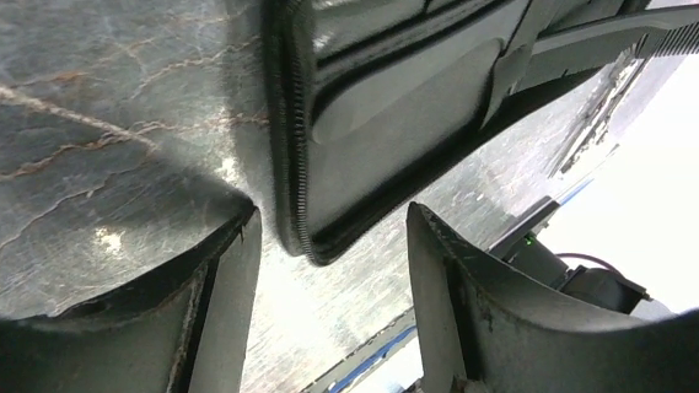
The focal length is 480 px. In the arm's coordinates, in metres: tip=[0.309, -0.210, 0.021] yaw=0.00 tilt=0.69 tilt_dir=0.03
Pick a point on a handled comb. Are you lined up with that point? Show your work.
Handled comb: pixel (625, 36)
Going straight down, the gripper lands at: (316, 198)
Gap right in the image ≈ 0.169 m
Gap up in the image ≈ -0.006 m (measured in the arm's xy plane; from this camera angle, the point appears above the landing spot)
Image right, in the arm's axes = (cos(yaw), sin(yaw)) = (cos(0.00), sin(0.00)) = (1.000, 0.000)
Image up, in the arm's axes = (-sin(yaw), cos(yaw)) = (0.000, 1.000)
Move = gap right × image right + gap up × image up = 0.169 × (1.000, 0.000) + (-0.006) × (0.000, 1.000) = (0.169, -0.006) m
Goal = tip + move = (0.309, -0.210) + (0.169, -0.006) = (0.478, -0.216) m
Length of the move = √(0.169² + (-0.006)²) = 0.169 m
Lined up (within 0.02 m)? 0.169 ≥ 0.02, so no
